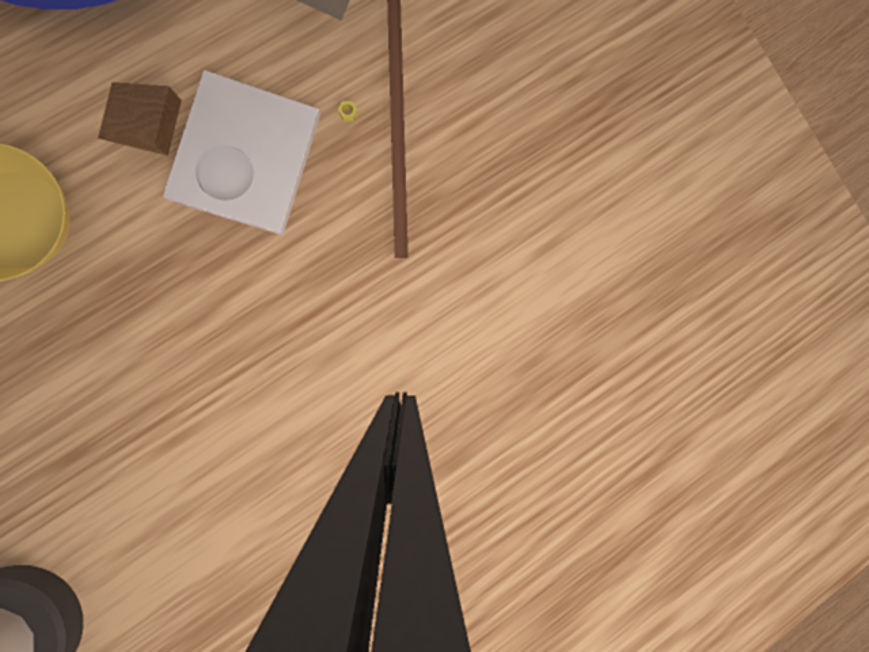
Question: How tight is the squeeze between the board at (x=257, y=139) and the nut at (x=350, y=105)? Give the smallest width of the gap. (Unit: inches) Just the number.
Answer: 0.6

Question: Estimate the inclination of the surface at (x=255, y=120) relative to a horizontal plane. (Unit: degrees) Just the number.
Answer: 0

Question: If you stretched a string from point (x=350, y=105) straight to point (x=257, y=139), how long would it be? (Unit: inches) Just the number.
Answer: 3.0

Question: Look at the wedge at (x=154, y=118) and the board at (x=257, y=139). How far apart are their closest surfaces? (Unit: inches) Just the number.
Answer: 0.4

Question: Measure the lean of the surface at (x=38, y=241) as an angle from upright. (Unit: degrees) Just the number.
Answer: 90

